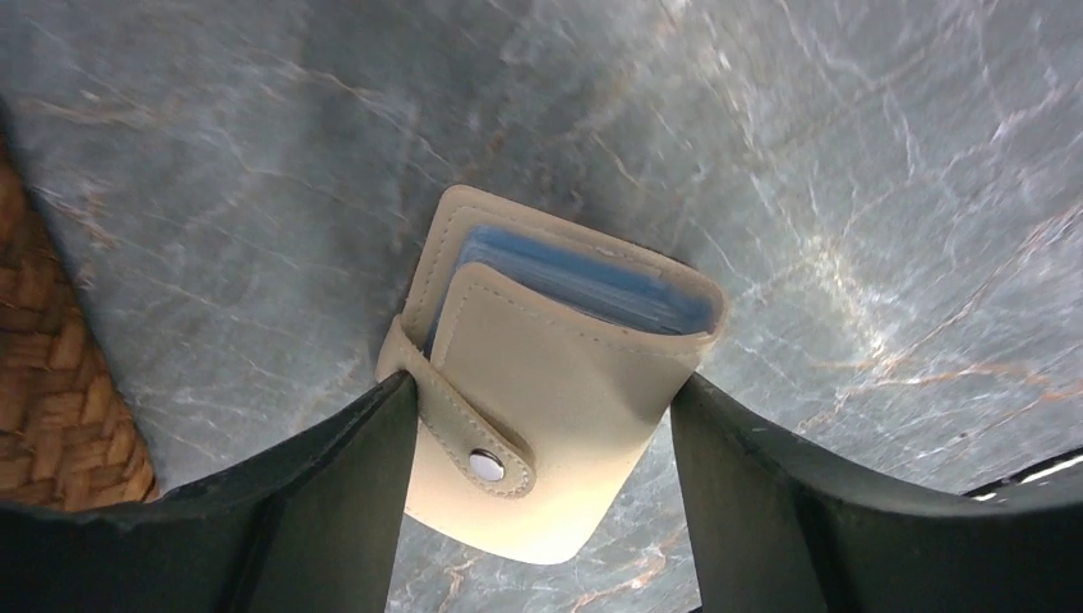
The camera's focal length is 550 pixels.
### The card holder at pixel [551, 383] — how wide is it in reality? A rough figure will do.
approx. 7 cm

